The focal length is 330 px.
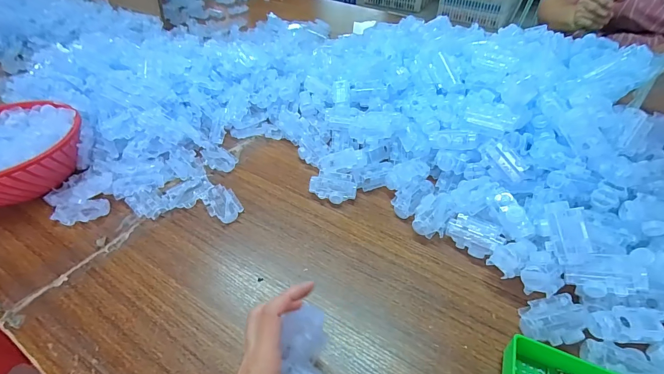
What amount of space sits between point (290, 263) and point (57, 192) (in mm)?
374

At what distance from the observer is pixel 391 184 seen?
1.599 ft

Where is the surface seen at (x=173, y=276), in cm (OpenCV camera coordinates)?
(-19.3, 10.9, 40.7)

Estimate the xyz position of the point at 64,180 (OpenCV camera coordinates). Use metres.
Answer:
(-0.408, -0.009, 0.512)

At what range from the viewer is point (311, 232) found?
45.5cm

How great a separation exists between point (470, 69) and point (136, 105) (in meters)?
0.564

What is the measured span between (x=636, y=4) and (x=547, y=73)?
1.894 ft

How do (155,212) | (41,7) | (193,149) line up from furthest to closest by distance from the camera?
1. (41,7)
2. (193,149)
3. (155,212)

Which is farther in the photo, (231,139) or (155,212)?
(231,139)

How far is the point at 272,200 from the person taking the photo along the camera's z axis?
0.496 metres

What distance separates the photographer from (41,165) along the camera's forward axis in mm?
464

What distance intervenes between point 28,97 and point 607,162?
906 millimetres

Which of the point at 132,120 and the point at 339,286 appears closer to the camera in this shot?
the point at 339,286

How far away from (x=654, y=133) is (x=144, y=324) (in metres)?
0.671

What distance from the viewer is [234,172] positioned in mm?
542

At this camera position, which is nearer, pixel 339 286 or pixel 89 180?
pixel 339 286

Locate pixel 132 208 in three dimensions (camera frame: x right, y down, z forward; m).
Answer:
(-0.283, 0.031, 0.475)

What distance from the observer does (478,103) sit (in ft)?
1.651

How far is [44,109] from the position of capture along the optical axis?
549 millimetres

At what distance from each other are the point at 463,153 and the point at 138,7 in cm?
96.6

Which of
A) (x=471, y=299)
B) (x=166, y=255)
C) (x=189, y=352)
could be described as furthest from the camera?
(x=166, y=255)

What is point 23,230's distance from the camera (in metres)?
0.455

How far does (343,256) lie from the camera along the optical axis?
427mm
